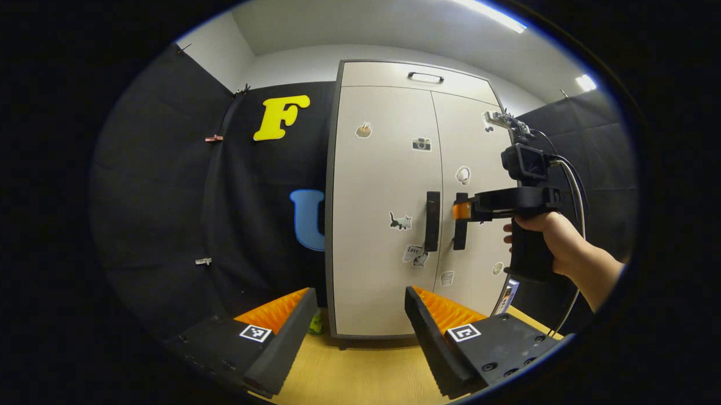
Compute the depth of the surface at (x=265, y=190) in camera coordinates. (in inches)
31.5 inches
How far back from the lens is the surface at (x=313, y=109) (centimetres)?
82.8 centimetres
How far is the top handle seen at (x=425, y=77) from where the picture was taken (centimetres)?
41.8 centimetres
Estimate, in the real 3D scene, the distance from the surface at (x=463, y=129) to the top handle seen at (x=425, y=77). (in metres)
0.228 metres
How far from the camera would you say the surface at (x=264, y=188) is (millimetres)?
800 millimetres
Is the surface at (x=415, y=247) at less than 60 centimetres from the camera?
yes
